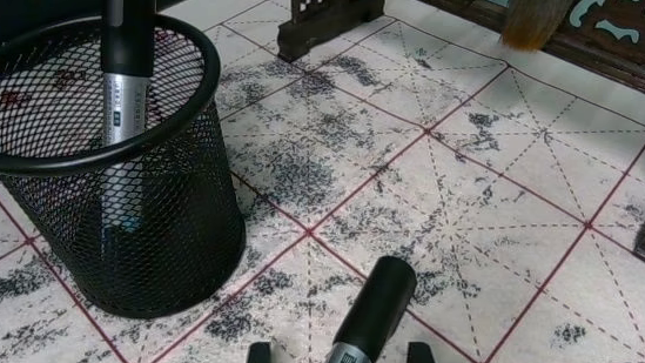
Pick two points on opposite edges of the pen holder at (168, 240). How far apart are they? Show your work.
Physical span ~ 12.0 cm
Edges: (71, 23), (115, 313)
Apparent span = sqrt((115 - 71)**2 + (313 - 23)**2) = 293 px
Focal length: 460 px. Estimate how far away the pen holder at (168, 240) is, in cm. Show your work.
Depth = focal length * physical span / apparent span = 460 * 12.0 / 293 = 18.8 cm
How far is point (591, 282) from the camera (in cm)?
21.2
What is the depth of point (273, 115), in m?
0.291
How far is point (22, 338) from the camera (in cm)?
19.7
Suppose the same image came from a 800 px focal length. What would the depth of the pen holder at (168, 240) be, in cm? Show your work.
Depth = focal length * physical span / apparent span = 800 * 12.0 / 293 = 32.8 cm
